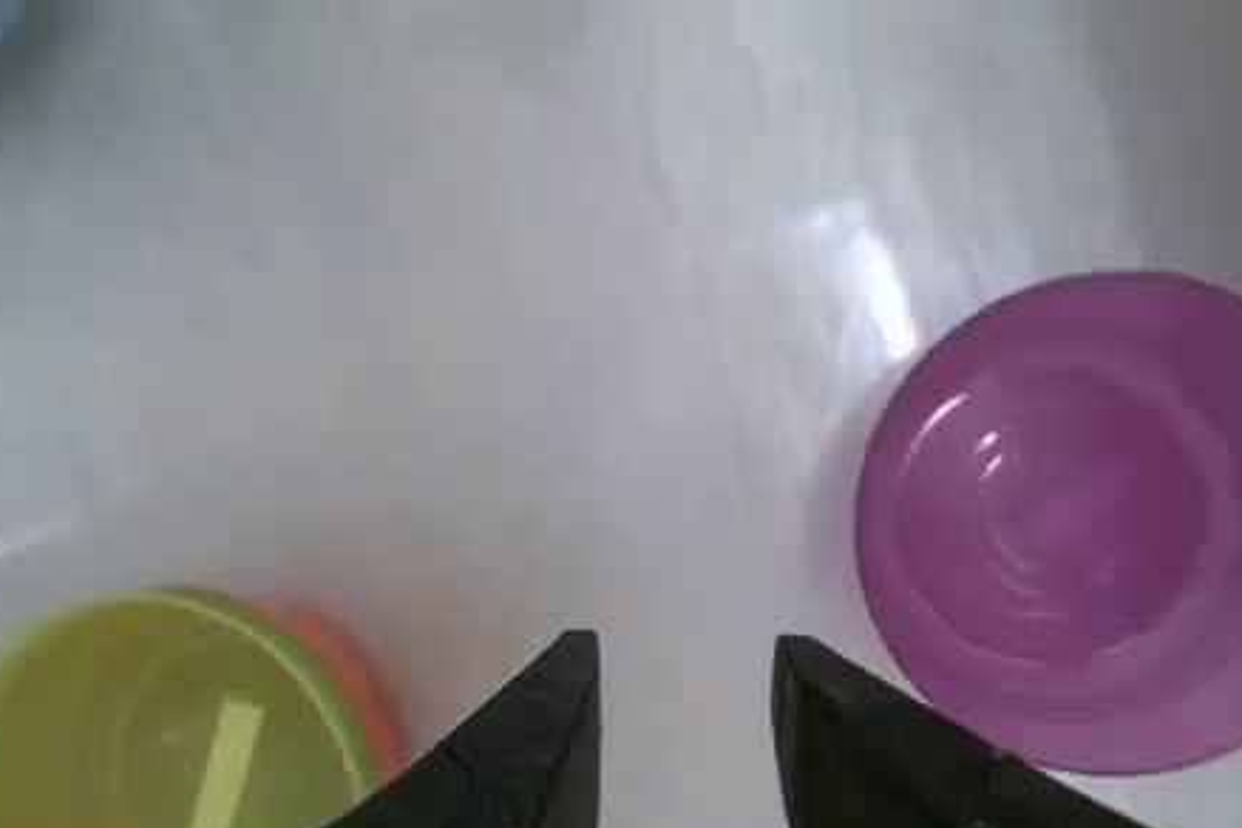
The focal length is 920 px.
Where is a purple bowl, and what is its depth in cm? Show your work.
Pixel: (1124, 517)
Edge pixels: (1121, 273), (1121, 775)
Apparent size = 775 - 273 = 502 px
Real size ≈ 13.5 cm
Distance from the camera = focal length × real size / apparent size = 920 × 13.5 / 502 = 24.7 cm
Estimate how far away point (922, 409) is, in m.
0.26
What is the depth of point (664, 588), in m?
0.27
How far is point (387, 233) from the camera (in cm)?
27.6
